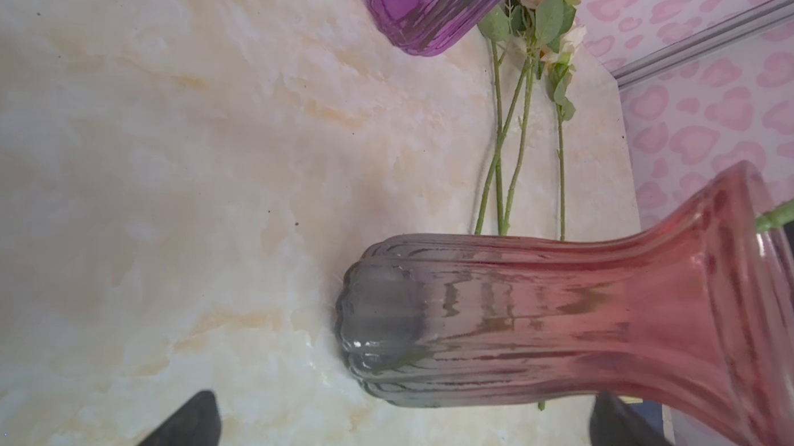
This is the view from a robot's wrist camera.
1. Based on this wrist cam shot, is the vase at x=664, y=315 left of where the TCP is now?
No
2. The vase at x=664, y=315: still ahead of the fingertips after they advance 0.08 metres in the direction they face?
No
